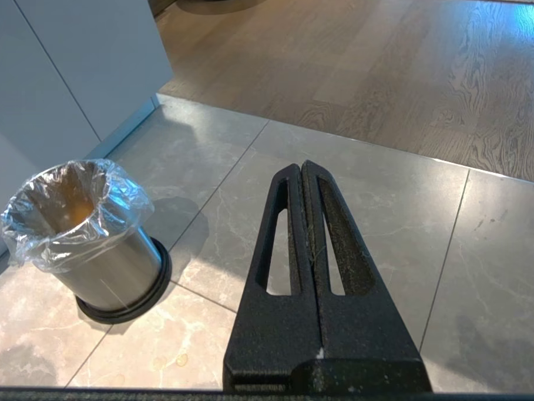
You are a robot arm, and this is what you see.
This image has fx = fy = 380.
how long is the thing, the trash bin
about 36.0 cm
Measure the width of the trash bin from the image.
about 22.8 cm
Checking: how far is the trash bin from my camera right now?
about 62.4 cm
